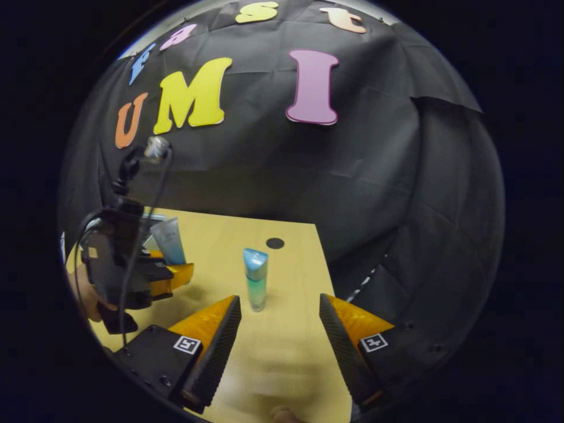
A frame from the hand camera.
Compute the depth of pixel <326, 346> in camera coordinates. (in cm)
26.6 centimeters

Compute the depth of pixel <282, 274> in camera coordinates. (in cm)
46.0 centimeters

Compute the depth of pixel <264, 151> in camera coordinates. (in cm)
63.2 centimeters

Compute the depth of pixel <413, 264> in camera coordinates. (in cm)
62.7 centimeters

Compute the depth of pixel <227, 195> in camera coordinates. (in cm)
71.3 centimeters

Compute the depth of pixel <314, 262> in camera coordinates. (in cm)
51.1 centimeters

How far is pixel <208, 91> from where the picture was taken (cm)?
53.3 centimeters

